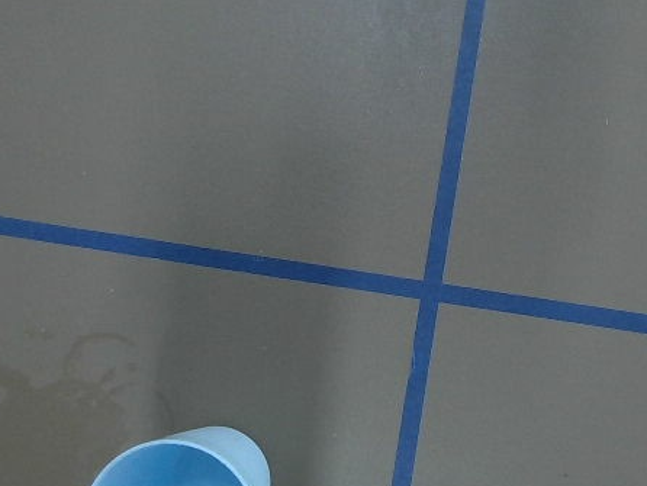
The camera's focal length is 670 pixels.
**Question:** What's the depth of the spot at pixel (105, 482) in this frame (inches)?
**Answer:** 11.1 in

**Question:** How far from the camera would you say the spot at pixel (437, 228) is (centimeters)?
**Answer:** 35.2 cm

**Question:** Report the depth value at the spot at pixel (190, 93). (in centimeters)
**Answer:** 36.7 cm

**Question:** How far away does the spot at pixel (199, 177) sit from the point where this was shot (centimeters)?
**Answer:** 36.4 cm

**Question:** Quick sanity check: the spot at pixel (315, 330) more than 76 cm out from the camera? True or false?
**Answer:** false

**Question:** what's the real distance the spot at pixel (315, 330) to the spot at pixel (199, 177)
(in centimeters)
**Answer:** 10.3 cm

